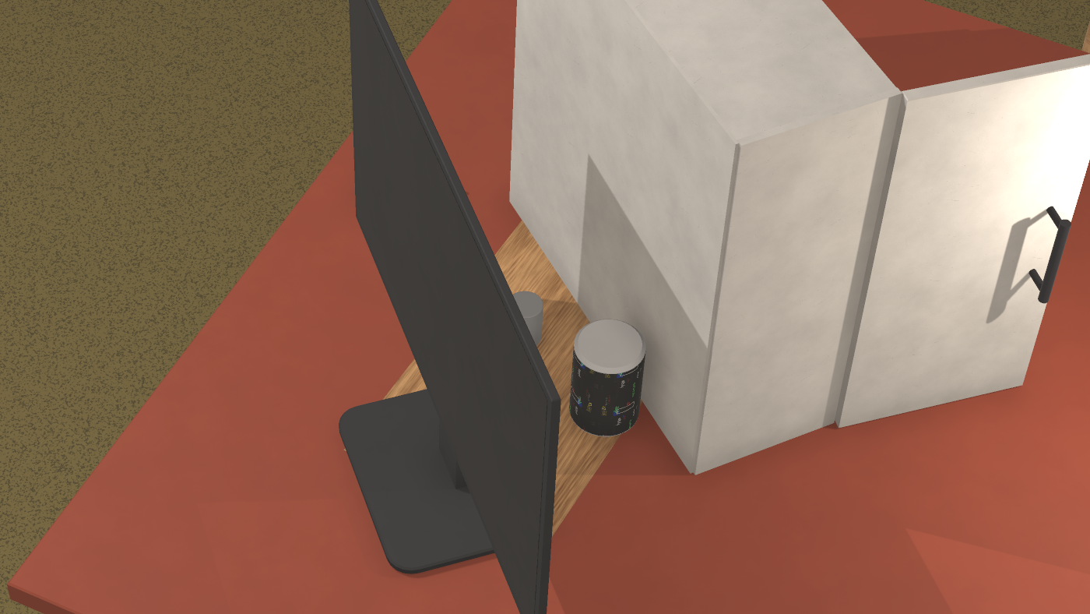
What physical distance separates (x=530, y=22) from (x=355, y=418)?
0.452 m

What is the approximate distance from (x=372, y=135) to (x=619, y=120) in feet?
0.810

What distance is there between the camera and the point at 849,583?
2.310 m

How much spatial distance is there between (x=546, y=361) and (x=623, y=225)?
21.3cm

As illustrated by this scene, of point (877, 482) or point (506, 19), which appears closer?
point (877, 482)

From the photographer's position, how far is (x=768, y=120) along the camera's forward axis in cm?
206.6

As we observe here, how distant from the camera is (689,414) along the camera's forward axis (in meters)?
2.345

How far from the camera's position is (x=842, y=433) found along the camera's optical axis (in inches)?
96.00

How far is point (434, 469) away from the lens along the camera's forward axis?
7.783 feet

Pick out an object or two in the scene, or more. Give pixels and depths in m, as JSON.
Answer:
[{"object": "can", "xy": [606, 377], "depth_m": 2.346}]

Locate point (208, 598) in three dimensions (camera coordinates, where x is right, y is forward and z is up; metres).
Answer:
(-0.331, 2.268, -0.286)

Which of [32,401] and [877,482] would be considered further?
[32,401]

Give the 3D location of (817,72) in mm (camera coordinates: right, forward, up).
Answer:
(249, 2112, 215)

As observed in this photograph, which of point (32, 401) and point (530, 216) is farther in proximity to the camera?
point (32, 401)

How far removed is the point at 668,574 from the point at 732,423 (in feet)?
0.558

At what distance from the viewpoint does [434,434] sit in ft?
7.884

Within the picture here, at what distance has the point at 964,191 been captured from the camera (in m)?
2.212

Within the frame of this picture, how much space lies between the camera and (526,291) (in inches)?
97.79
